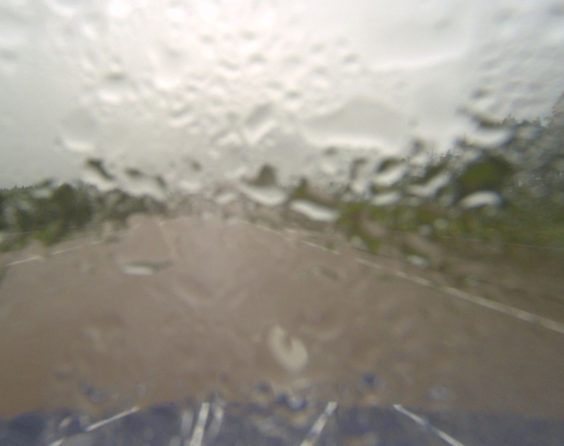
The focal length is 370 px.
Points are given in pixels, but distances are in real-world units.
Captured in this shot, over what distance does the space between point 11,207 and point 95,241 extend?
5625cm

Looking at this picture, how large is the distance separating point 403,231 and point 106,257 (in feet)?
34.6

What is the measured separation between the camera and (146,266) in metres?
10.8

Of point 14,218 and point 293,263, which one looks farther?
point 14,218

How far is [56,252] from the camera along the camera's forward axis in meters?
15.3

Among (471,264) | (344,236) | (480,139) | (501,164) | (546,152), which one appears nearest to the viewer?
(471,264)

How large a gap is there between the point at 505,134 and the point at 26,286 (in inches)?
3533

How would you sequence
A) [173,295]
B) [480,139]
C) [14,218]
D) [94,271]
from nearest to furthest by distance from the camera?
[173,295]
[94,271]
[14,218]
[480,139]

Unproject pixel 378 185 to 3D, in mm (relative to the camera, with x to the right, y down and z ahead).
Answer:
(697, -298, 3129)

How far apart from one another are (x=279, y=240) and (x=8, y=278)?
13.6 m

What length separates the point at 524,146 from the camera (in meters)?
76.1

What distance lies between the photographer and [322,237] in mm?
19436

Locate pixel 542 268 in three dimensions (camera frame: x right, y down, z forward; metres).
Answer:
(4.17, 0.75, 7.30)

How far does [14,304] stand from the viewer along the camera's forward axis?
632 centimetres

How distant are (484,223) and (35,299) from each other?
36.5 ft

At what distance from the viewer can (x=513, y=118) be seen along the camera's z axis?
81421 millimetres

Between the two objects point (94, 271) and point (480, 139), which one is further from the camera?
point (480, 139)

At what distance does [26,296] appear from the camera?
6.96m

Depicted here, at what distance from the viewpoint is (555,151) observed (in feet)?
227

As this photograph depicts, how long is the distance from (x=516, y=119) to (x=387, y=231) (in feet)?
266

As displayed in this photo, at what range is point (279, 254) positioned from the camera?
46.6 ft

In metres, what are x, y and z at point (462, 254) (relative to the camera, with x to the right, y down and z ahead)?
(3.72, 0.67, 9.10)

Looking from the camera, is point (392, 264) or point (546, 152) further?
point (546, 152)
